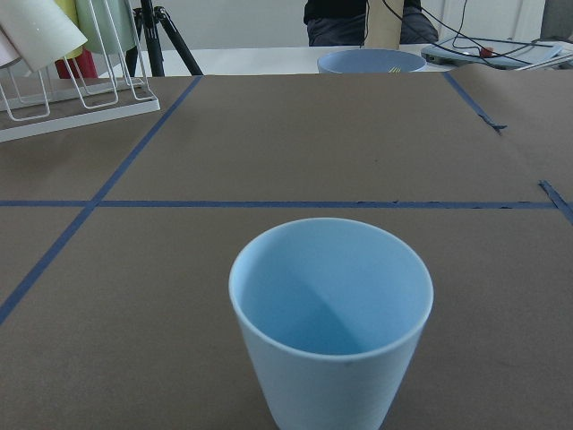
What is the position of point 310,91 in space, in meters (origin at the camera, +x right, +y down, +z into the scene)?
(0.034, -0.184, 0.609)

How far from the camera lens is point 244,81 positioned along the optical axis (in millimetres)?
662

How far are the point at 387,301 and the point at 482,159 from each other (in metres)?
0.291

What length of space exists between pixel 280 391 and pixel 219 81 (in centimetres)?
58.7

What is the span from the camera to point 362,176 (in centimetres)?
39.7

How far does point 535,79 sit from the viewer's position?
0.622 metres

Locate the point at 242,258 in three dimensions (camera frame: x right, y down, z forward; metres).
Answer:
(-0.018, 0.017, 0.170)

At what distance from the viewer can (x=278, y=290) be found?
19.5cm

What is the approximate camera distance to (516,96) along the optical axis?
22.17 inches

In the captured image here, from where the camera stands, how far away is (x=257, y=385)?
0.218m

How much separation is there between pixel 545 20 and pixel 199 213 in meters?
1.852

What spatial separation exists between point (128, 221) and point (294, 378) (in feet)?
0.814

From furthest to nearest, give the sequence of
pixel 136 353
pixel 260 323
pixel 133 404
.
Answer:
pixel 136 353
pixel 133 404
pixel 260 323

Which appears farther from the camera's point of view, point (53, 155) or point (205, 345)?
point (53, 155)

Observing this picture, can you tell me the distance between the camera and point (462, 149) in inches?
17.16

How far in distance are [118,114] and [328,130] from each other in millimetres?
277

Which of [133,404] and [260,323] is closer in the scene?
[260,323]

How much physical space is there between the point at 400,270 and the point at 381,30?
116.8 cm

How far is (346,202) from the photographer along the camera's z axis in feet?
1.182

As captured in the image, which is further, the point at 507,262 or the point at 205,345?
the point at 507,262

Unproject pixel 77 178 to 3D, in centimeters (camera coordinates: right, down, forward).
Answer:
(-20.7, -3.8, 41.2)

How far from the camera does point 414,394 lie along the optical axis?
210mm

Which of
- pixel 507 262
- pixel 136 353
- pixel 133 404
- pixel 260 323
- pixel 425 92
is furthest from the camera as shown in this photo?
pixel 425 92
